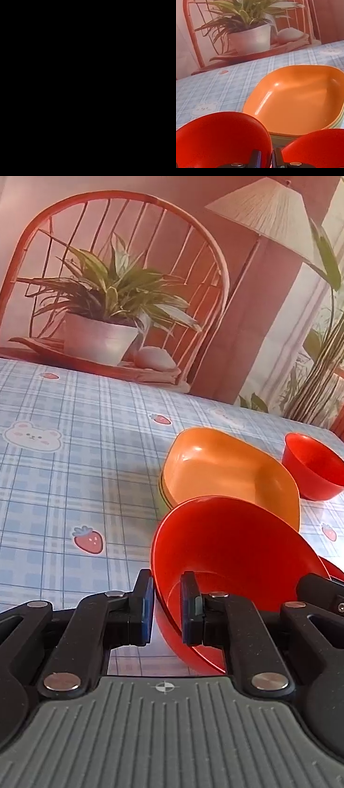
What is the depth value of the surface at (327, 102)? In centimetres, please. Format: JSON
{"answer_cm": 31.8}
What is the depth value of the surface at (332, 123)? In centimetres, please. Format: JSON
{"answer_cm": 24.2}
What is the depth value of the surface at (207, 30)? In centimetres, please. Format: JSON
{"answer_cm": 69.8}
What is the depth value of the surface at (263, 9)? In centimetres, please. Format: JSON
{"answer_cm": 65.2}
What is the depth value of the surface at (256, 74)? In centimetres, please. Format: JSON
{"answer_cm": 52.3}
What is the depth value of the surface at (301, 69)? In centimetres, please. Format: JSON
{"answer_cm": 36.6}
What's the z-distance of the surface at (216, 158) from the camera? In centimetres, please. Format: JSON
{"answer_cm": 18.4}
